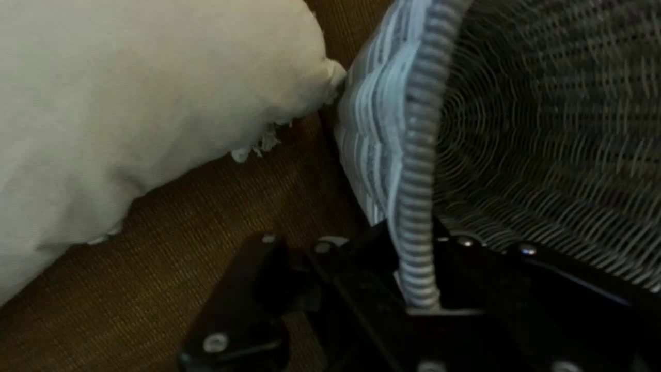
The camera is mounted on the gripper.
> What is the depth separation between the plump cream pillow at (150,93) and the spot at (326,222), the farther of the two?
17.1 centimeters
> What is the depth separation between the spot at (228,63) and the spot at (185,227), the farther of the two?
11.4 centimeters
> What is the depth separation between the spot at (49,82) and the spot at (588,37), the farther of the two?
9.2 centimeters
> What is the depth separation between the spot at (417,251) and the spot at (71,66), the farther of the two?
6.3 centimeters
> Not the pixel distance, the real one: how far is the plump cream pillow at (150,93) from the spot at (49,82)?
4.4 centimeters
